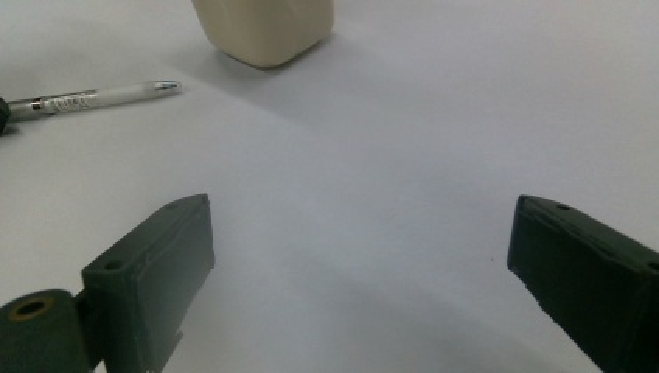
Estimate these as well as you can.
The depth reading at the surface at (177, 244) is 74 mm.
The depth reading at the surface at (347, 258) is 143 mm.
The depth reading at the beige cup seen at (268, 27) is 211 mm.
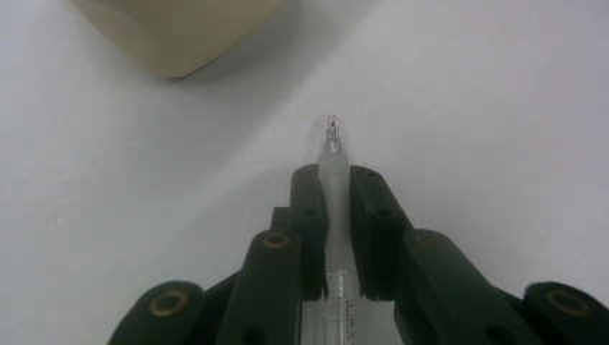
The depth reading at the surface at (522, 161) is 124 mm.
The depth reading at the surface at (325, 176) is 97 mm.
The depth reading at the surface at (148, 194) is 109 mm.
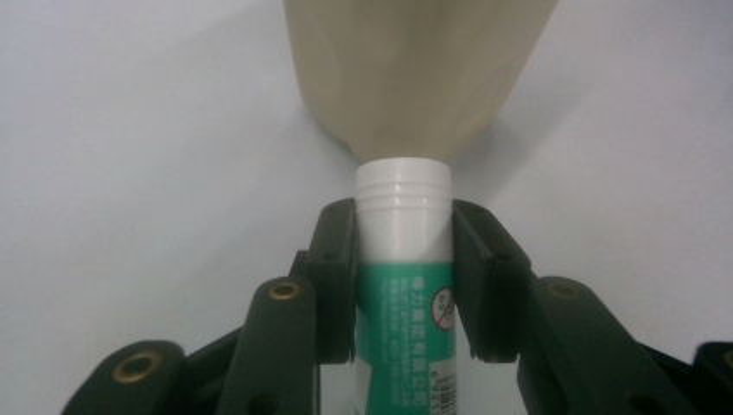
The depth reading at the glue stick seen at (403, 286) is 78 mm.
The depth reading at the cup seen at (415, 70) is 109 mm.
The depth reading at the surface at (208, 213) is 161 mm.
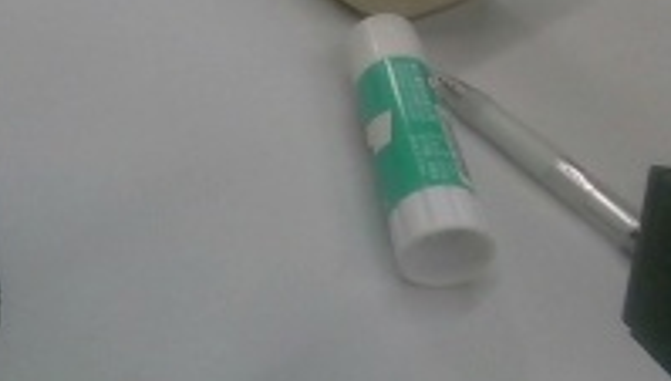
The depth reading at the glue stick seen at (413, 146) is 207 mm.
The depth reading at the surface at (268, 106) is 243 mm.
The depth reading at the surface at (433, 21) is 304 mm.
